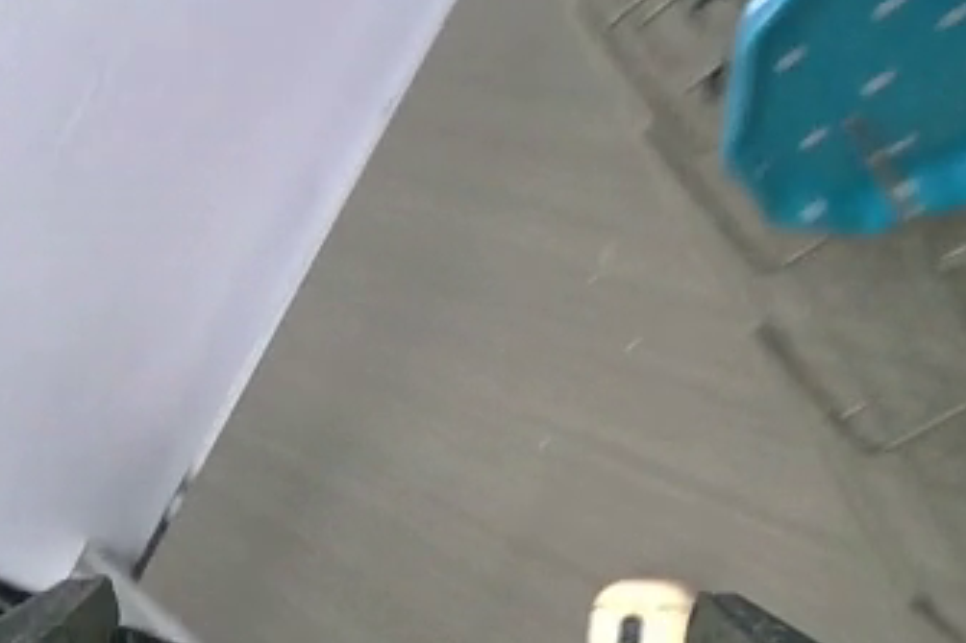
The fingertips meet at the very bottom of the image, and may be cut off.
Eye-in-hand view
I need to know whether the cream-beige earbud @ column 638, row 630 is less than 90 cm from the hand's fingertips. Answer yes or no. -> yes
